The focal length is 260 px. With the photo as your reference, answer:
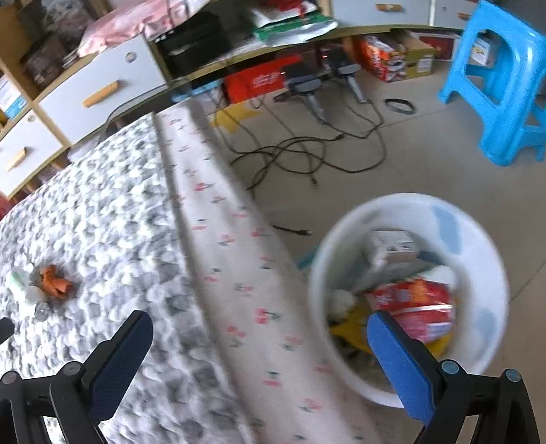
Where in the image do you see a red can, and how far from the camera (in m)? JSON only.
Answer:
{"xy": [413, 301], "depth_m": 0.206}

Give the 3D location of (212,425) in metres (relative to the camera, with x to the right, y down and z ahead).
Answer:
(-0.043, 0.148, 0.146)

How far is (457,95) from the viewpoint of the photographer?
0.758 meters

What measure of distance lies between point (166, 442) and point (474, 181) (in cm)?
82.6

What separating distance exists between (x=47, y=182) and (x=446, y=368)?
1.868 feet

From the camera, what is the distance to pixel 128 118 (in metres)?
0.701

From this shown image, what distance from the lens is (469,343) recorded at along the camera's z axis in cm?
17.9

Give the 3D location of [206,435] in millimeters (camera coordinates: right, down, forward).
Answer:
(-47, 156, 142)

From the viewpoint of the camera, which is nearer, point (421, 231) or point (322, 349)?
point (322, 349)

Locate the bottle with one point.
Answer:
(25, 284)

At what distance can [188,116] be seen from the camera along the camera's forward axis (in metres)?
0.344

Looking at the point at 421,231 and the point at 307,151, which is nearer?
the point at 421,231

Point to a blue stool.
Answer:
(511, 79)

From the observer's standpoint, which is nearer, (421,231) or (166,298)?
(166,298)

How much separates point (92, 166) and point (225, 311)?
313mm

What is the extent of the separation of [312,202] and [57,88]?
772 millimetres

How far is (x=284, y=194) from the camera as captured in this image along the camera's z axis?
631mm

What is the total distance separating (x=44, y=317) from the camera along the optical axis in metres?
0.214

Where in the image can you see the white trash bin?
(489,262)

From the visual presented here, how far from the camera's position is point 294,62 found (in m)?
0.780

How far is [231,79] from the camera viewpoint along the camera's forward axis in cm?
76.8
